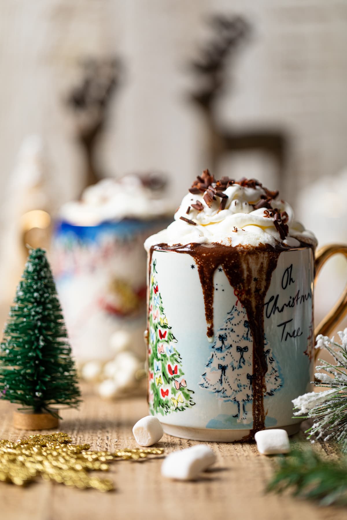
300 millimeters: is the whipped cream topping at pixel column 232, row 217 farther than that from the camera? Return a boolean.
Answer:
True
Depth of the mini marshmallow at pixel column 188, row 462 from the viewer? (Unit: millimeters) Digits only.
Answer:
408
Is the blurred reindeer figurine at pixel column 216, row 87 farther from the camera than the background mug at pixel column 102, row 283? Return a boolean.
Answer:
True
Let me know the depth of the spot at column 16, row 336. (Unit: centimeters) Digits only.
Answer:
47.9
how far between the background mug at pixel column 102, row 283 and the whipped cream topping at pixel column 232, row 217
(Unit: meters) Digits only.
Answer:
0.146
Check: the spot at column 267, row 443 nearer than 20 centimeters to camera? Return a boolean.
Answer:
False
